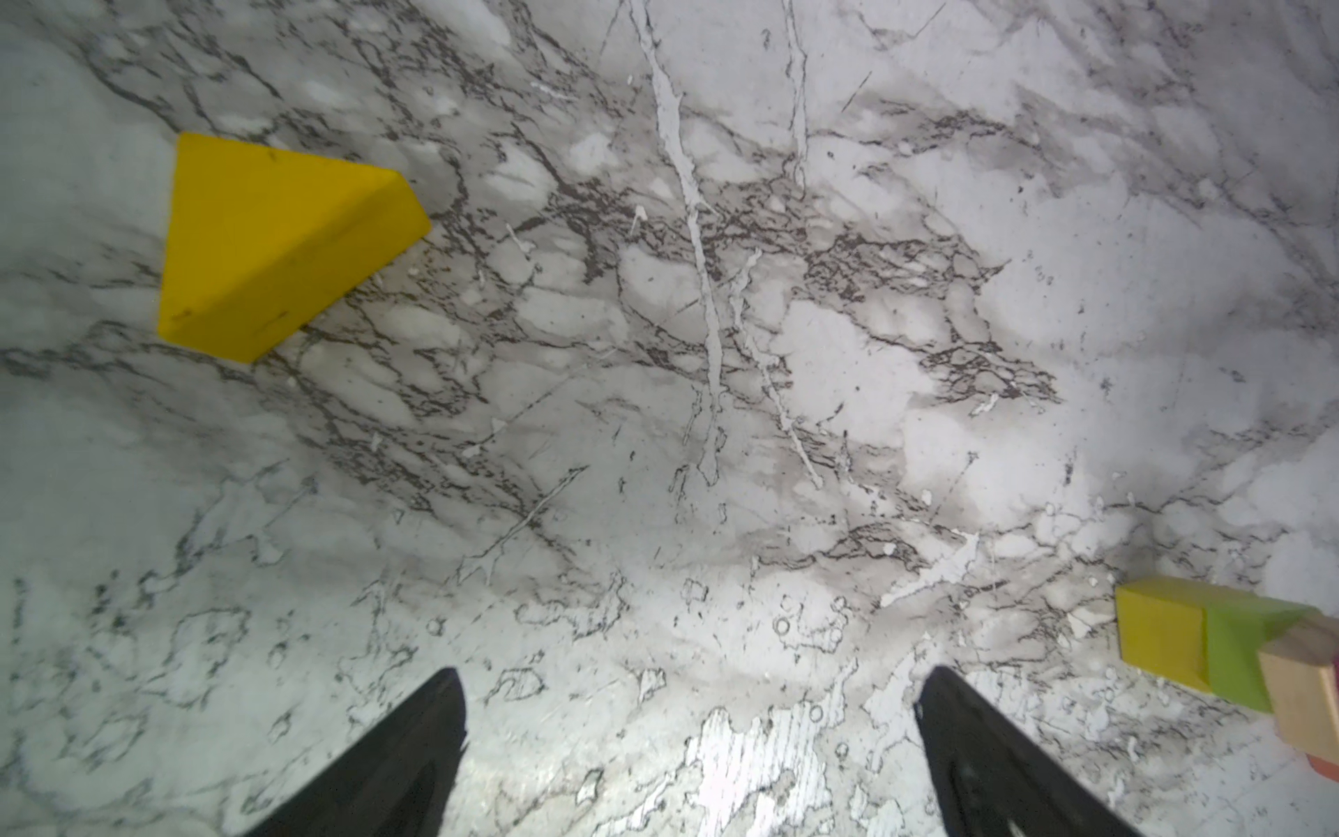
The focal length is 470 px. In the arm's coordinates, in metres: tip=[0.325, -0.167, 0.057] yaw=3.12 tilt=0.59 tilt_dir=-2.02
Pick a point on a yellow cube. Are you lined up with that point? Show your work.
Yellow cube: pixel (1160, 605)
Where the gripper would land: (638, 616)
Error right in the image ~ 0.199 m
Error up in the image ~ -0.008 m, ignoring height (the point only appears above the landing spot because of the viewpoint)
Image right, in the arm's axes = (cos(yaw), sin(yaw)) = (cos(3.12), sin(3.12)) = (-1.000, 0.022)
Image up, in the arm's axes = (-sin(yaw), cos(yaw)) = (-0.022, -1.000)
Move = error right * image right + error up * image up = 0.199 * (-1.000, 0.022) + (-0.008) * (-0.022, -1.000) = (-0.199, 0.012) m
Goal = tip + move = (0.325, -0.167) + (-0.199, 0.012) = (0.126, -0.155) m
Length of the move = sqrt((-0.199)**2 + 0.012**2) = 0.199 m
Lined up (within 0.02 m)? 0.199 >= 0.02, so no
